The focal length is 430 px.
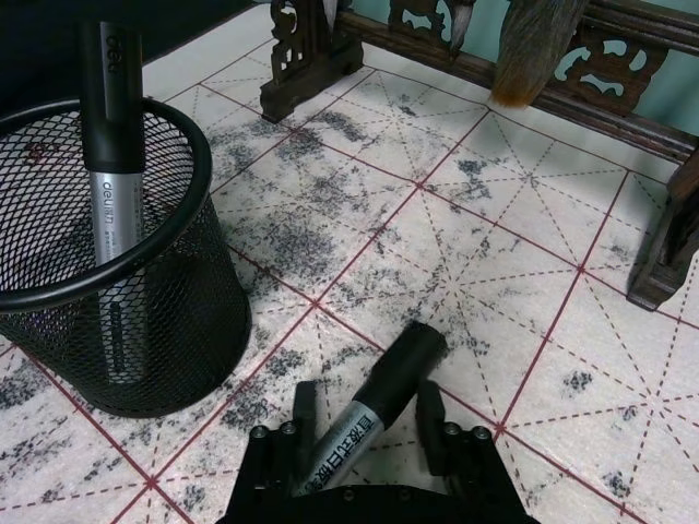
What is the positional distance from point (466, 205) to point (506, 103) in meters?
0.060

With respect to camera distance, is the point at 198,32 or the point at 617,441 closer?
the point at 617,441

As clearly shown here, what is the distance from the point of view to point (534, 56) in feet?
0.613

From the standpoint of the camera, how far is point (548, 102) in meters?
0.219

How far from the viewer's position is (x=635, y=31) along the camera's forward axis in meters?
0.183

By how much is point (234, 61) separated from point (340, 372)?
276mm

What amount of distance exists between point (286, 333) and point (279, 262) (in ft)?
0.138

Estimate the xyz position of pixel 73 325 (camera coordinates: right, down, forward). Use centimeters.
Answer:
(-7.8, 1.8, 12.1)

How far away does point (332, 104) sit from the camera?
0.312m

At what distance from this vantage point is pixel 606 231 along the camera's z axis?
24.1cm

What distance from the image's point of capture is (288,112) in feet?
0.993

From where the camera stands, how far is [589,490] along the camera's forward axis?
6.47 inches

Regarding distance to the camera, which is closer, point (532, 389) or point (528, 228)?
point (532, 389)

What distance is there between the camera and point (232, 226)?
0.244 metres

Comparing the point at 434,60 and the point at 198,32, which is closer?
the point at 434,60

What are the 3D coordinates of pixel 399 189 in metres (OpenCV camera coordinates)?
(0.031, -0.044, 0.258)

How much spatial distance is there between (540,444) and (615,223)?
142mm

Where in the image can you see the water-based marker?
[410,348]
